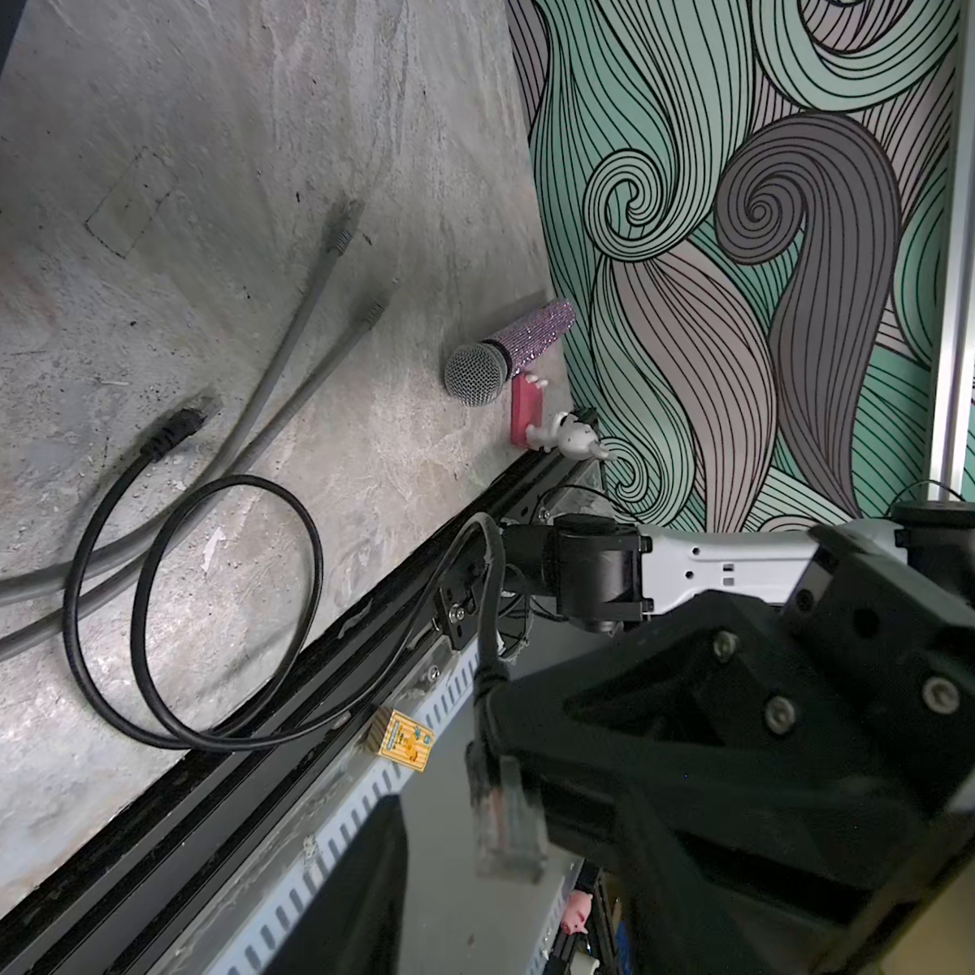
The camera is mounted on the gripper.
### Are my fingertips within 0.2 m of the purple handle located at (501, 355)?
no

### Compute the depth of the plug located at (506, 817) in camera coordinates. Tell me briefly.
Close to 0.101 m.

